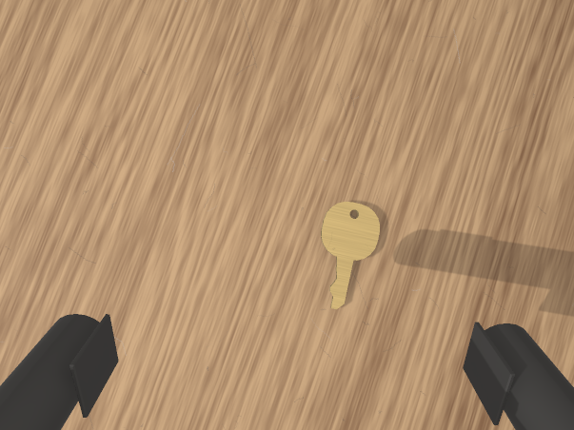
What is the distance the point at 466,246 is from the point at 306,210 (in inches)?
2.89

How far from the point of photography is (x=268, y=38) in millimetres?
173

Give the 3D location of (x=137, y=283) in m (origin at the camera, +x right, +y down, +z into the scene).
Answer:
(-0.065, 0.029, 0.166)

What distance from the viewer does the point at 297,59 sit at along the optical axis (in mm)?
172

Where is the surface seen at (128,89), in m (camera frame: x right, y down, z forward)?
(-0.071, -0.056, 0.170)

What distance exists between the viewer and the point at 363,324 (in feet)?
0.544

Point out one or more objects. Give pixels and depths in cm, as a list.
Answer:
- key (347, 242): 16.5 cm

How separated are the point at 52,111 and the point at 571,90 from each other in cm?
23.5

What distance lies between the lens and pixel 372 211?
0.165 metres

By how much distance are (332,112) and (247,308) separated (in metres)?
0.095

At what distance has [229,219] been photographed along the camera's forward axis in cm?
16.8

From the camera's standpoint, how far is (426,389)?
0.165 m

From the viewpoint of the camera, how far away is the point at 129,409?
0.162 meters

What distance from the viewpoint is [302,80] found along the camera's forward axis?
6.76 inches

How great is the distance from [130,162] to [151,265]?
4.7 centimetres
